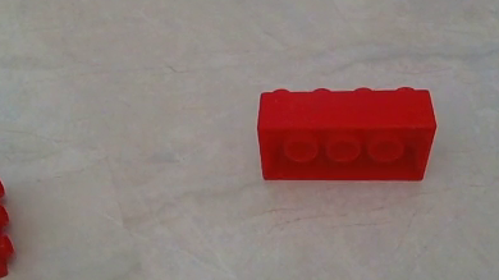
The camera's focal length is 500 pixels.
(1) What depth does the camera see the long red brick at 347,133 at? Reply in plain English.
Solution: The z-distance from the camera to the long red brick at 347,133 is 18.3 centimeters.
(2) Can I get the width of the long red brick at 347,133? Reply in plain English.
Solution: Measured across, the long red brick at 347,133 comes to 3.6 centimeters.
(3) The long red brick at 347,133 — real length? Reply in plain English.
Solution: Measured along its longest side, the long red brick at 347,133 is about 6.4 centimeters.
